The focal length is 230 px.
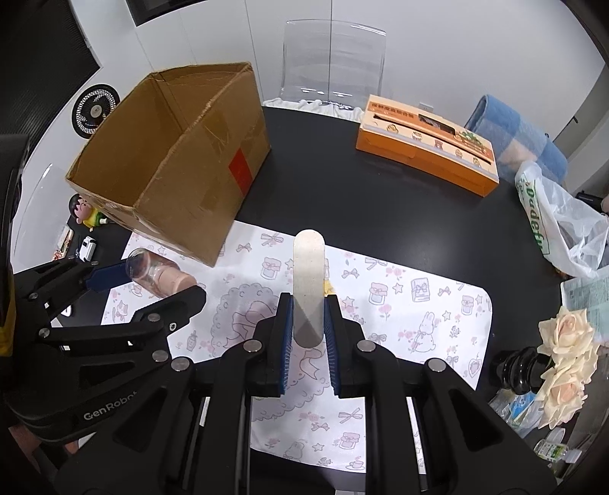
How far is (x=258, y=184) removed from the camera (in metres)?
0.46

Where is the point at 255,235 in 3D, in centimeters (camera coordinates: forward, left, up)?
(42.6, 9.2, 1.1)

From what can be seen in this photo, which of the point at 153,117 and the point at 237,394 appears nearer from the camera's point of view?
the point at 237,394

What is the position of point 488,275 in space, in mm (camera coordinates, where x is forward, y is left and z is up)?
(381, -385, -71)

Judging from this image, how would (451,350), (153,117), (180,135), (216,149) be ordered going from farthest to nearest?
1. (180,135)
2. (153,117)
3. (451,350)
4. (216,149)

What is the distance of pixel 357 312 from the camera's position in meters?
0.37

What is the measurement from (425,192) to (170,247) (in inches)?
20.37

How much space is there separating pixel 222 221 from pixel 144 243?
0.22 meters

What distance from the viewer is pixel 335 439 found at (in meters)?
0.29

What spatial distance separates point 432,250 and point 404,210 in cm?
9.7

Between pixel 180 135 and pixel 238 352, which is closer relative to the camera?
pixel 238 352

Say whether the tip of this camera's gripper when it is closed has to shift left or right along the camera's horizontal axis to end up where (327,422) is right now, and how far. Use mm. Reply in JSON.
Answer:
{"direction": "right", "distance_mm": 35}

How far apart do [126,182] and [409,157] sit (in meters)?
0.63

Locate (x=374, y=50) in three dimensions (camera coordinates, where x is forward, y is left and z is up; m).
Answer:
(0.733, -0.298, 0.824)

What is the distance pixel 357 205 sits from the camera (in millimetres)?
442

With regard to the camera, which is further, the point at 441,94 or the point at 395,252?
the point at 441,94

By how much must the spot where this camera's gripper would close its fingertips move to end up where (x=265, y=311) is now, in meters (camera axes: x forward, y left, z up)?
(0.249, 0.069, -0.081)

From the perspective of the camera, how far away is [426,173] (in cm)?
46.8

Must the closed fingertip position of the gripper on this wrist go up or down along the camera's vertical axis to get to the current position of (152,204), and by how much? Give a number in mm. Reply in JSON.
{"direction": "up", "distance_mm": 78}

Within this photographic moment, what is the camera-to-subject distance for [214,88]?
369 millimetres

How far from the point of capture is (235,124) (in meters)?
0.32

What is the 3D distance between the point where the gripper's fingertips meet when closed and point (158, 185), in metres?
0.21

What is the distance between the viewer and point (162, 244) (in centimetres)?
38.9

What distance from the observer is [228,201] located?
38.7 cm

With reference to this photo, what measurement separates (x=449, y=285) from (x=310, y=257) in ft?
1.24

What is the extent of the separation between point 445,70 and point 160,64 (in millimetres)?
1783

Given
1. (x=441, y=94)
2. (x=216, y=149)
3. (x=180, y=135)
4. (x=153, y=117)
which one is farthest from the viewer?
(x=441, y=94)
